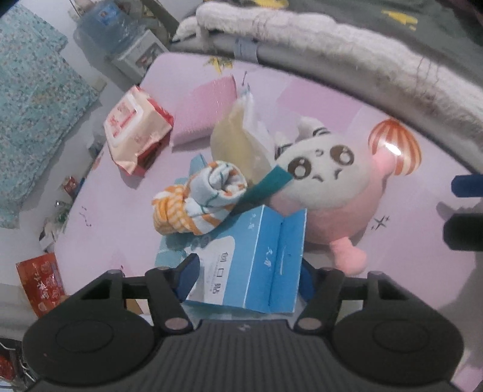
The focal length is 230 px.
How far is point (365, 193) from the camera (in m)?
0.137
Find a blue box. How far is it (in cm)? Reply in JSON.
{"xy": [250, 257], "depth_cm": 12.4}
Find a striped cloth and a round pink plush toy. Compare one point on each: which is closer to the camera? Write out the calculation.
Striped cloth: pixel (195, 207), depth ≈ 15.9 cm
Round pink plush toy: pixel (337, 181), depth ≈ 13.4 cm
Comparison: 13.4 < 15.9
Closer to the camera: round pink plush toy
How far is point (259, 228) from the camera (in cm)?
13.4
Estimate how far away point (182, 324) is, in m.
0.059
